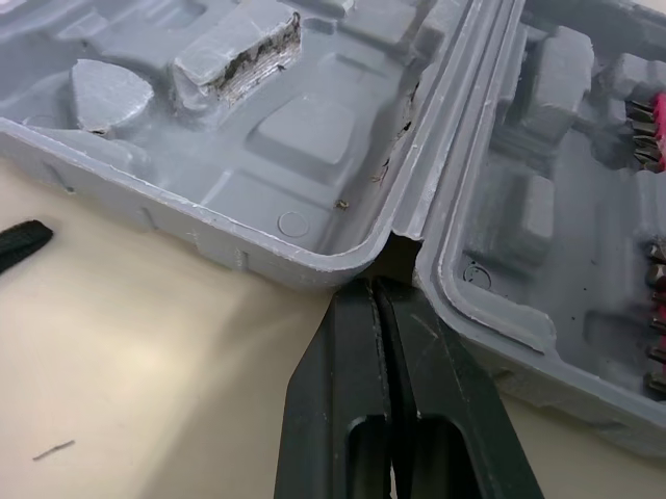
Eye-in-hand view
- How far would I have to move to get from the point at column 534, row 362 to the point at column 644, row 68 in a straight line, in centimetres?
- roughly 14.4 cm
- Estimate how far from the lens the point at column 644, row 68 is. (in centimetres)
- roughly 15.6 cm
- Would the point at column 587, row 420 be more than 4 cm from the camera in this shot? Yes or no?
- yes
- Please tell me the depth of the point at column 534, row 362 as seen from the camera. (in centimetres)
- roughly 7.8 cm
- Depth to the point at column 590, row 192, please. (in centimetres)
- roughly 12.9 cm
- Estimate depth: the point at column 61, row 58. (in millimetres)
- roughly 115 mm
